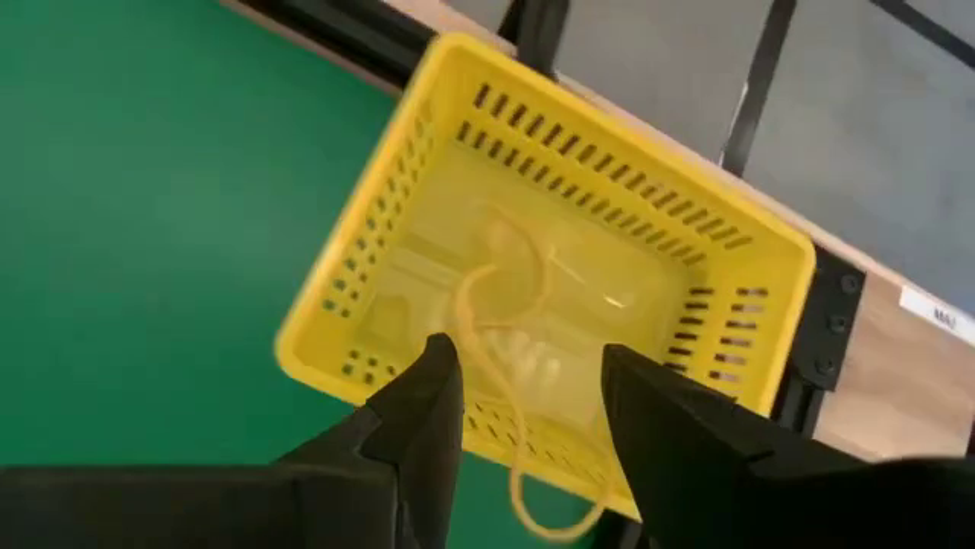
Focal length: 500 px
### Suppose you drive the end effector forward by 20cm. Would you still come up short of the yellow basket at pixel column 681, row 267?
no

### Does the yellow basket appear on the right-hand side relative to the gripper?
yes

